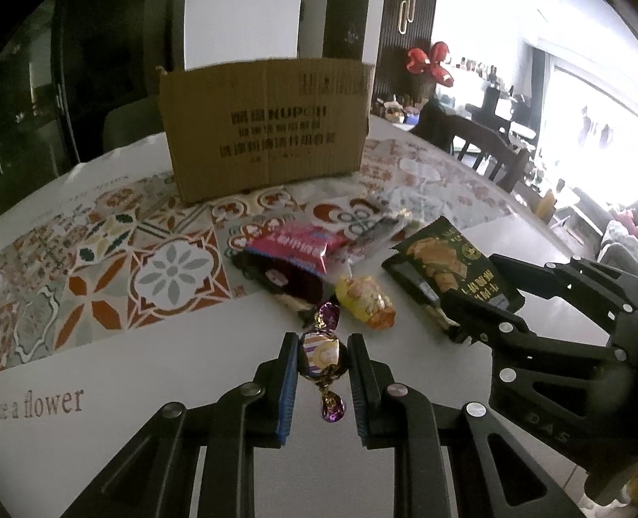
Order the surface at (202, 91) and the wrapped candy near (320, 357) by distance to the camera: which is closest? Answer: The wrapped candy near (320, 357).
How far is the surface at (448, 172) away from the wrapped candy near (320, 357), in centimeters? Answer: 41.6 centimeters.
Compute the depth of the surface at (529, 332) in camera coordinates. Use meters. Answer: 0.087 meters.
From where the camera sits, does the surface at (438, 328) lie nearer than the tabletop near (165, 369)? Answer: No.
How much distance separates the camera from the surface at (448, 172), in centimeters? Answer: 39.8 centimeters.
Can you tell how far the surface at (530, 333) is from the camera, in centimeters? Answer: 8.6 centimeters.
